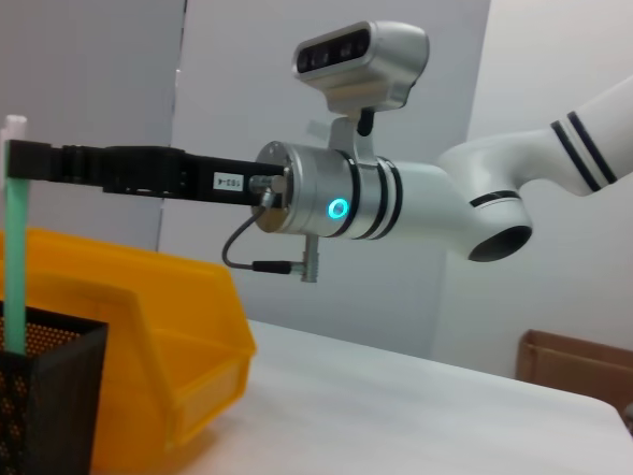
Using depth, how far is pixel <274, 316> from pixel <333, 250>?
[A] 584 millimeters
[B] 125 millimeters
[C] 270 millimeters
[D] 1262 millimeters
B
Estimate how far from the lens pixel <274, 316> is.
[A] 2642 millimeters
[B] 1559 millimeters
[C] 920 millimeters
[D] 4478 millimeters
C
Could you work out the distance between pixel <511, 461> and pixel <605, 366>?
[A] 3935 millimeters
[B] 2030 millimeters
B
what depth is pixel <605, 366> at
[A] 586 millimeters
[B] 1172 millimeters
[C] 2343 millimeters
C
